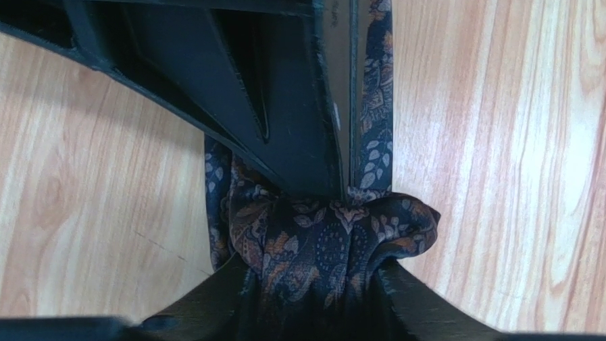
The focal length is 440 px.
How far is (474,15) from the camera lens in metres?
0.165

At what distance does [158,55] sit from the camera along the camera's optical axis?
0.118 m

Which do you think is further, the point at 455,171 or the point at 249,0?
the point at 455,171

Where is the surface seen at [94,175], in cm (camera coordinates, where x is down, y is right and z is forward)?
(0.2, -7.5, 16.0)

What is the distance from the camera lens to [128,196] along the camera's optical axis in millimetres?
159

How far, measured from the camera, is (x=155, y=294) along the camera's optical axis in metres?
0.157

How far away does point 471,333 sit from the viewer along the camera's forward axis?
0.220 feet

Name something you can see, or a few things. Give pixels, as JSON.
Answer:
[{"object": "tie", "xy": [327, 233]}]

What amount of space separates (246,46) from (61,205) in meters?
0.099

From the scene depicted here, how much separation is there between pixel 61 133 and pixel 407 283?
13.3 centimetres

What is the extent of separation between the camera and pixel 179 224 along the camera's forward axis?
0.520ft

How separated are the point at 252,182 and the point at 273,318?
1.88 inches

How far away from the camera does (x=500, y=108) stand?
0.163 meters

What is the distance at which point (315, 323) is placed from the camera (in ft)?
0.364

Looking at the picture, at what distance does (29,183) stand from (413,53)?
0.147 meters

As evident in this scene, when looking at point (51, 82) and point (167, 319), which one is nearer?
point (167, 319)

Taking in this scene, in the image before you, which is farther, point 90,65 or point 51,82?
point 51,82

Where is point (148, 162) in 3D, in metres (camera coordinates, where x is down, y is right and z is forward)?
(-0.003, -0.055, 0.160)
